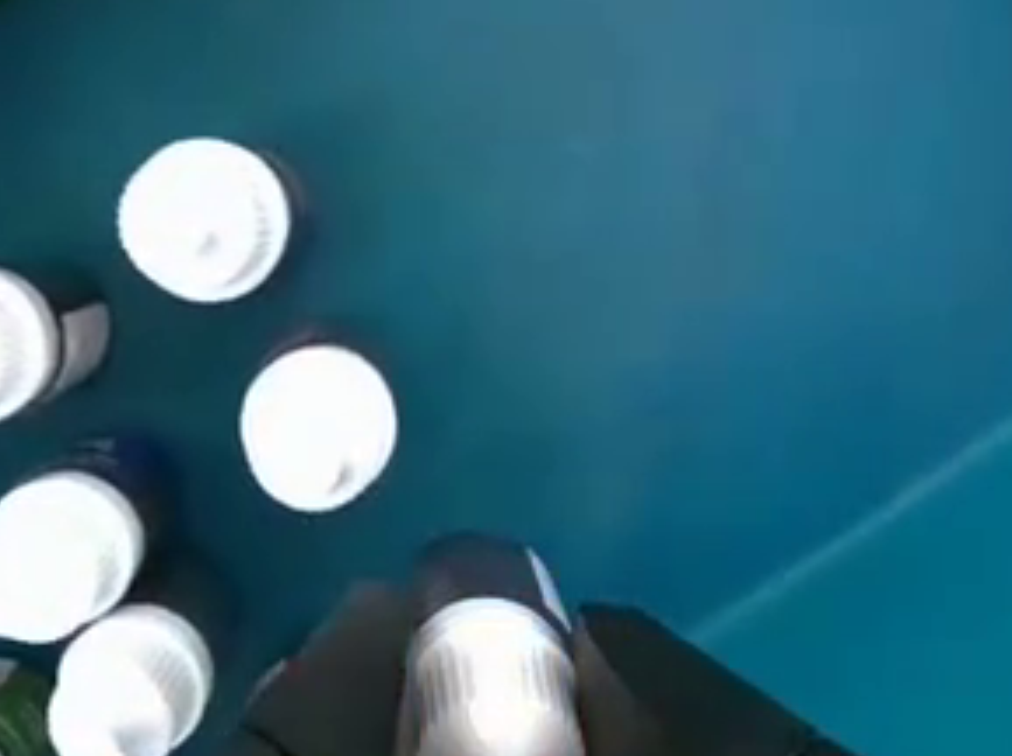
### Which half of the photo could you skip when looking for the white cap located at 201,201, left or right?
Right.

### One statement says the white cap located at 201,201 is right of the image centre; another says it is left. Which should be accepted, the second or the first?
The second.

